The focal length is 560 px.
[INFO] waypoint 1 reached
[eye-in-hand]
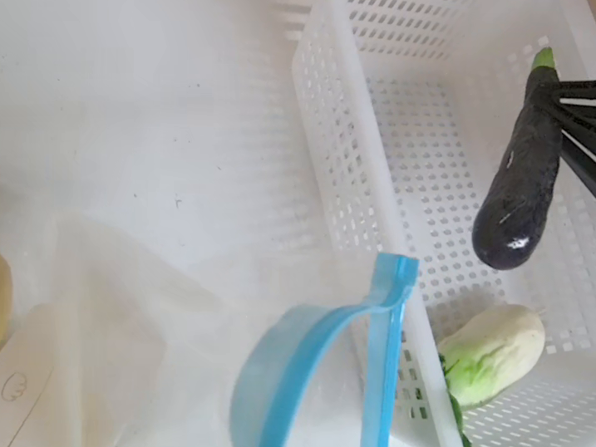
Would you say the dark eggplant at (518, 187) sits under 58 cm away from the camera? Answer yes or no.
Yes
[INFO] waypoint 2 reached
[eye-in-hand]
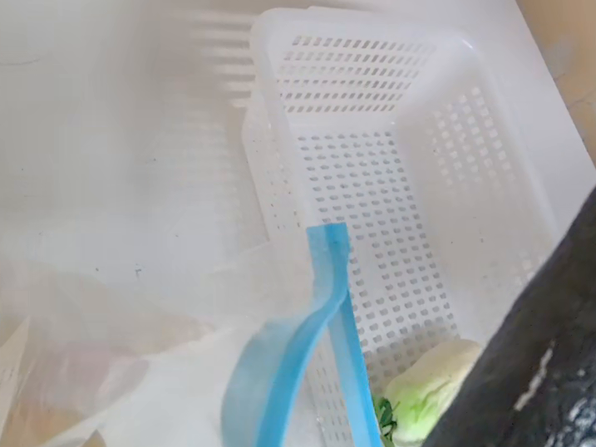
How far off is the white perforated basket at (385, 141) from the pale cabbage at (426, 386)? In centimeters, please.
Around 24.1 cm
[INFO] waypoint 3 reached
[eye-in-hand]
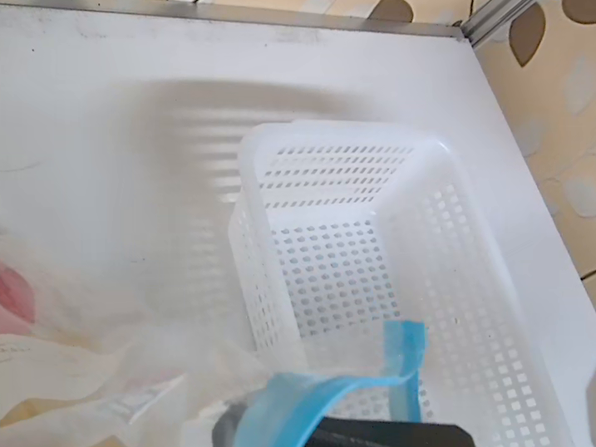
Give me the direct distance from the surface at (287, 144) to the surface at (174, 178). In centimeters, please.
Around 11.3 cm
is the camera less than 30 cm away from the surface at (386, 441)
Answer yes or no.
Yes
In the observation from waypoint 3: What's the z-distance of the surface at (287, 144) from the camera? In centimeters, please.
Around 44.6 cm
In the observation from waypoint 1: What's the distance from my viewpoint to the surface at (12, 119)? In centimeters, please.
Around 31.7 cm
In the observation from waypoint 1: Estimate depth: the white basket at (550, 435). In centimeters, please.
Around 37.1 cm
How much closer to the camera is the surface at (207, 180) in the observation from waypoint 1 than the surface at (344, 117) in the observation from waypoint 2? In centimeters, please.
15.5 cm
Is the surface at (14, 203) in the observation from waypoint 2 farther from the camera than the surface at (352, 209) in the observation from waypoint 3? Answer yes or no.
No
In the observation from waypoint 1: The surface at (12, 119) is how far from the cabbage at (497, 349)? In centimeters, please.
Around 35.0 cm
